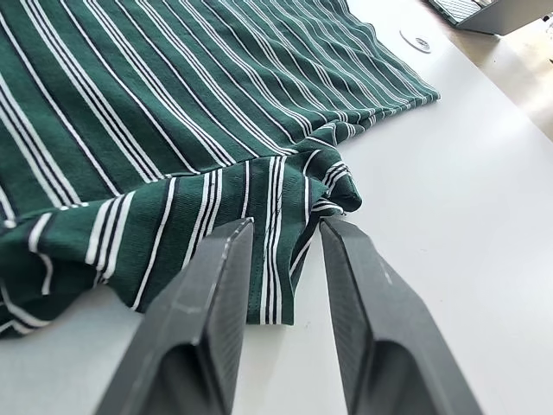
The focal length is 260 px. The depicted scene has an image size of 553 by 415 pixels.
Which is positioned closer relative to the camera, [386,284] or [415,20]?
[386,284]

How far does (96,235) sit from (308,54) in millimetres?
246

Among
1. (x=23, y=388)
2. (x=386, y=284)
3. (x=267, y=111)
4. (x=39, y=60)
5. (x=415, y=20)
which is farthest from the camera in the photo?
(x=415, y=20)

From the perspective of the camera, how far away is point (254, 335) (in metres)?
0.12

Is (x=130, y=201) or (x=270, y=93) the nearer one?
(x=130, y=201)

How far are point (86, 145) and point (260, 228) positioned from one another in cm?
9.2

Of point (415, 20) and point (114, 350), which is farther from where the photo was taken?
point (415, 20)

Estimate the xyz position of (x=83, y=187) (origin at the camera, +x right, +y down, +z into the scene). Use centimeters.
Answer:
(-8.7, -1.4, 11.7)

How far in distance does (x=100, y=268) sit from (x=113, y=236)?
0.01 metres

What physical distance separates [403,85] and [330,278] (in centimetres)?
29.3

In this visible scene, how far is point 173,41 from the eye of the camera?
19.2cm

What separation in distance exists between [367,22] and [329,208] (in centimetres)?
35.5

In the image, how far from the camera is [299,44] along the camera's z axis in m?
0.26

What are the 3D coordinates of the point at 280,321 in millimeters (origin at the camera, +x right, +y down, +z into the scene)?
(0, 47, 120)

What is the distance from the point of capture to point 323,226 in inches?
3.71

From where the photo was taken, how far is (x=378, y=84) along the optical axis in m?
0.28

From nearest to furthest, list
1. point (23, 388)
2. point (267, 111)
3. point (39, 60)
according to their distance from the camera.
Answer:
point (23, 388)
point (39, 60)
point (267, 111)

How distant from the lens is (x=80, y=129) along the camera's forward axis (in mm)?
128

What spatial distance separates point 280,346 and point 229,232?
0.07 m

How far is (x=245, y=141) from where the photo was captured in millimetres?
167

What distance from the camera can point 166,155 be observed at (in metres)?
0.14

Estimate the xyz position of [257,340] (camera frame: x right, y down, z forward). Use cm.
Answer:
(-1.0, 5.5, 11.9)

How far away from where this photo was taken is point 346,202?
6.29 inches
